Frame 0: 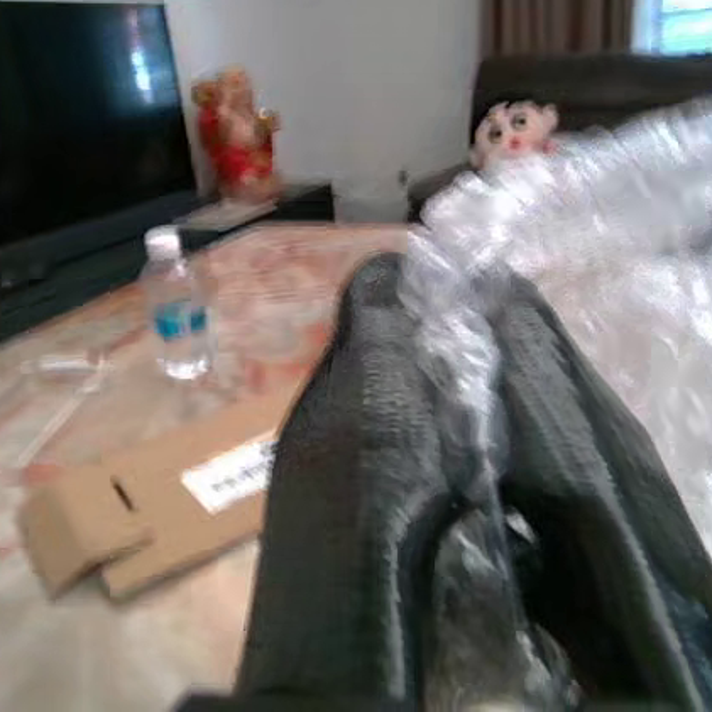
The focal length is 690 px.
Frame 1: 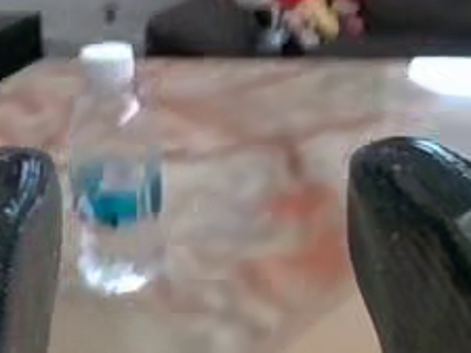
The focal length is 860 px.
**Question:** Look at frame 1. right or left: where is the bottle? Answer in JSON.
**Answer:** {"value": "left"}

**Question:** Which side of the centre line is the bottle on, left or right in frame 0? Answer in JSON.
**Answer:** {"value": "left"}

